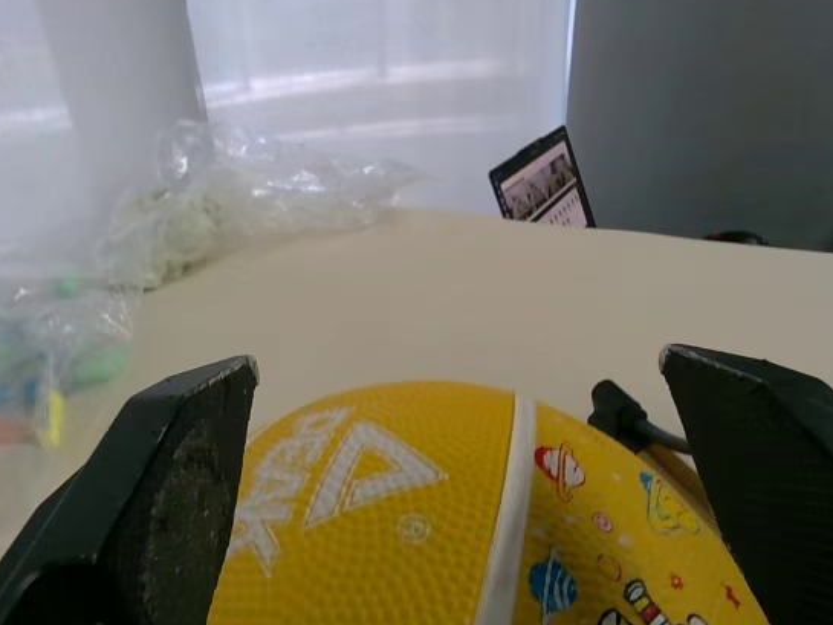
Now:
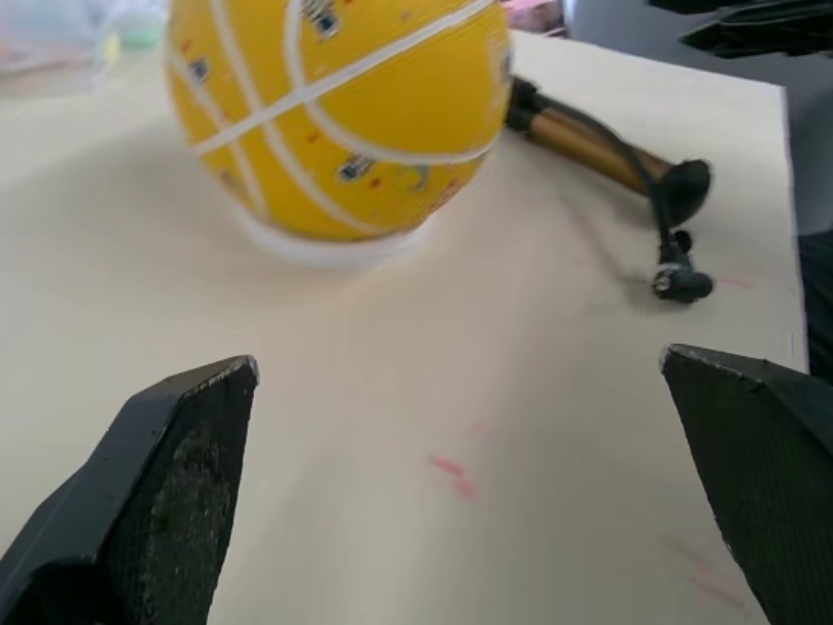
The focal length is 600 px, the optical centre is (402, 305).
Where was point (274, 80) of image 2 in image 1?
out of view
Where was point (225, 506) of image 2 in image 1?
on the gripper
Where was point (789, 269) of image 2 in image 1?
out of view
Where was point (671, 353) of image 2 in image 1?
on the gripper
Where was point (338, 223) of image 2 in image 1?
out of view
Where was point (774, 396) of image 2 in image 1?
on the gripper
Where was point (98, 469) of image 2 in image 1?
on the gripper
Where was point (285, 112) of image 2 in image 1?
out of view
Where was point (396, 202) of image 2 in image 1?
out of view
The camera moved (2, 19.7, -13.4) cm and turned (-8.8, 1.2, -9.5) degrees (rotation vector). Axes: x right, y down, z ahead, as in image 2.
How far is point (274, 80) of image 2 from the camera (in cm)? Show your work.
Match in image 1: out of view, so can't triangulate
Depth ≈ 23.9 cm
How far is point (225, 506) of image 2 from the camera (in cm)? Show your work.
Match in image 1: it moves with the camera, so can't triangulate
Depth ≈ 8.6 cm
